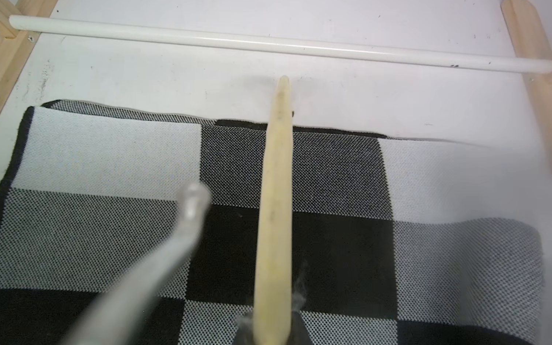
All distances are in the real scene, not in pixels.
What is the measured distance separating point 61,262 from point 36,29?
247 millimetres

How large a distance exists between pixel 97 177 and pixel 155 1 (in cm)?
22.3

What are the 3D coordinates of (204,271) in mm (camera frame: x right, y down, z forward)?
(-58, 75, 198)

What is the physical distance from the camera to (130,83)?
269 millimetres

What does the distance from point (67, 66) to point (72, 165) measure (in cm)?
12.3

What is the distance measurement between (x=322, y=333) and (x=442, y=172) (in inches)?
6.91

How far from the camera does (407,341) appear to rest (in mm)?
186

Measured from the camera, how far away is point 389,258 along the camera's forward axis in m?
0.21

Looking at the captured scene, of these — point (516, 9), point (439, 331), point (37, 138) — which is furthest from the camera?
point (516, 9)

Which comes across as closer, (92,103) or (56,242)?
(56,242)

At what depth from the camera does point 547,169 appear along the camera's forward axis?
24.9 centimetres

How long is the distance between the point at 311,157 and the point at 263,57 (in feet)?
0.43

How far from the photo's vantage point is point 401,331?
7.41 inches

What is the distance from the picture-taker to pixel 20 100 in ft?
0.84

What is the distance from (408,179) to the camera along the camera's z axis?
0.23 m

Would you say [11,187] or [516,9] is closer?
[11,187]

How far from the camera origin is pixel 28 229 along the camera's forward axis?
204mm

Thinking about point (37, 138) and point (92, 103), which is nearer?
point (37, 138)

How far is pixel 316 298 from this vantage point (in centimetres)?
19.4

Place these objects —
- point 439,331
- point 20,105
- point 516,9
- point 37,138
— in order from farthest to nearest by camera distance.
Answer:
1. point 516,9
2. point 20,105
3. point 37,138
4. point 439,331

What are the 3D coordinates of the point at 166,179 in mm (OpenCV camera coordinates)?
(-99, 6, 223)

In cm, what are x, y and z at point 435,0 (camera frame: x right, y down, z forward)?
(20.8, -21.0, 33.1)

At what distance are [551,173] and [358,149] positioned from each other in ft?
0.64
